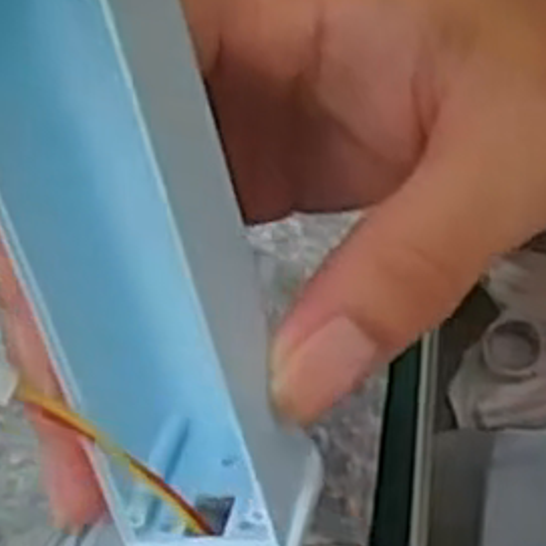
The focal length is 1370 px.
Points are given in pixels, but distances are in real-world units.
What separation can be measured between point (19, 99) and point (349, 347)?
0.06 meters

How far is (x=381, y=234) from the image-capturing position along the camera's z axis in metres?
0.21

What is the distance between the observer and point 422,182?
20.9 cm

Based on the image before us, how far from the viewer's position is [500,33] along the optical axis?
0.23 m

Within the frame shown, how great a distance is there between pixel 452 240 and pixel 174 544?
2.50 inches

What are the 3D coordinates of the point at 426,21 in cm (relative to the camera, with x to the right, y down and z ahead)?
(2.5, -4.1, 22.8)

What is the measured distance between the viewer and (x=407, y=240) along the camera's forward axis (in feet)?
0.68

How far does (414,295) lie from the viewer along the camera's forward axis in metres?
0.21

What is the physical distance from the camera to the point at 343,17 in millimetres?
225

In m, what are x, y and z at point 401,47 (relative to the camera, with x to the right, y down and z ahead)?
(0.021, -0.037, 0.227)

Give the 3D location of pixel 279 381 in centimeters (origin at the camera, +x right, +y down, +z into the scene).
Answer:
(0.1, 1.7, 20.9)

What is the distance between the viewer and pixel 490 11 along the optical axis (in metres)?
0.23

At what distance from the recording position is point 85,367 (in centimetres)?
20.1

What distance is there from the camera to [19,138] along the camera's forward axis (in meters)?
0.18
